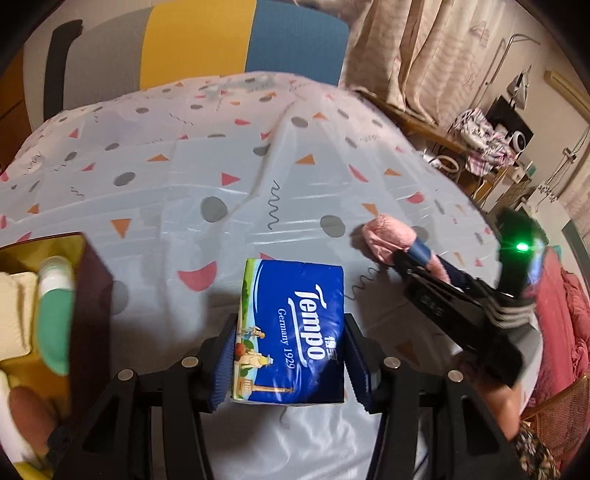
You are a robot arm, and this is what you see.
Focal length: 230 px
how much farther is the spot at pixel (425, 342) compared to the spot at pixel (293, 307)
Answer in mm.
84 mm
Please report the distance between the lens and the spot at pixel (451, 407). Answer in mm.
46 mm
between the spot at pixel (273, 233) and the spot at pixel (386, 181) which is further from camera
The spot at pixel (386, 181)
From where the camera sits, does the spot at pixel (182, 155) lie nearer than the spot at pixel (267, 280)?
No
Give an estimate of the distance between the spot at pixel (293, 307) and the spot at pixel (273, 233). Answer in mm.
128 mm
